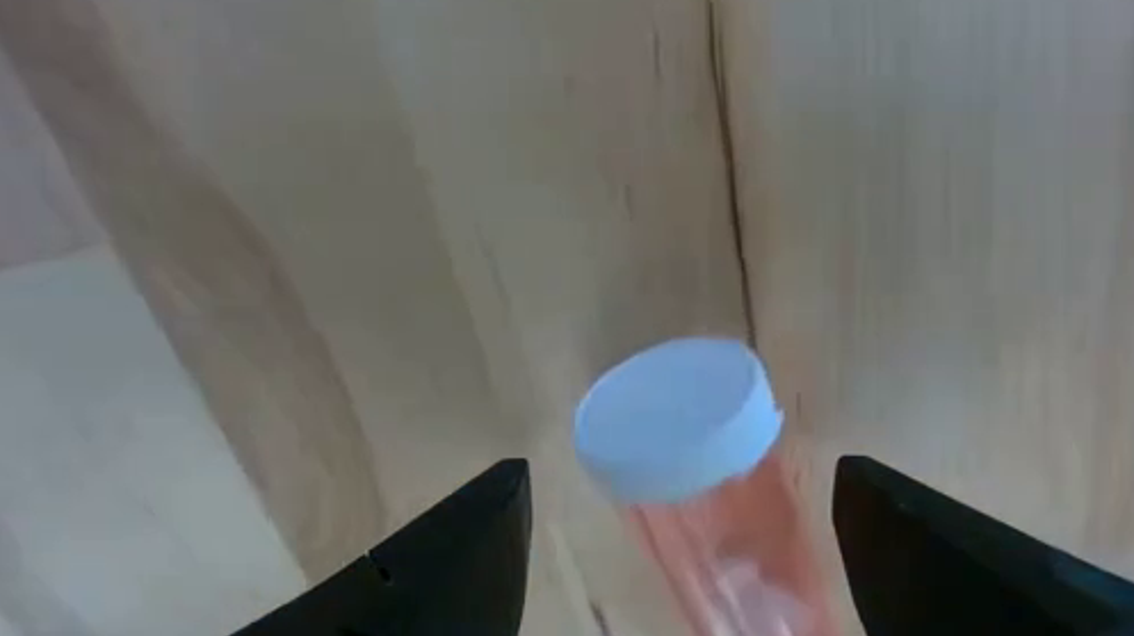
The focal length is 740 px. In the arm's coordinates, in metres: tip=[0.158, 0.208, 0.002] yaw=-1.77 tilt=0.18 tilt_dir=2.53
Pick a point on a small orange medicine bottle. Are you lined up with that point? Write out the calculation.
Small orange medicine bottle: at (676, 420)
Spot straight below the gripper: (701, 493)
Offset right in the picture ≈ -0.004 m
Offset up in the picture ≈ 0.021 m
Picture right, in the arm's axes = (cos(yaw), sin(yaw)) = (cos(-1.77), sin(-1.77)) = (-0.198, -0.980)
Picture up, in the arm's axes = (-sin(yaw), cos(yaw)) = (0.980, -0.198)
Move = offset right × picture right + offset up × picture up = -0.004 × (-0.198, -0.980) + 0.021 × (0.980, -0.198) = (0.021, 0.000) m
Target = tip + move = (0.158, 0.208) + (0.021, 0.000) = (0.179, 0.208) m
Distance to move = √(0.021² + 0.000²) = 0.021 m
Lined up (within 0.02 m)? 0.021 ≥ 0.02, so no
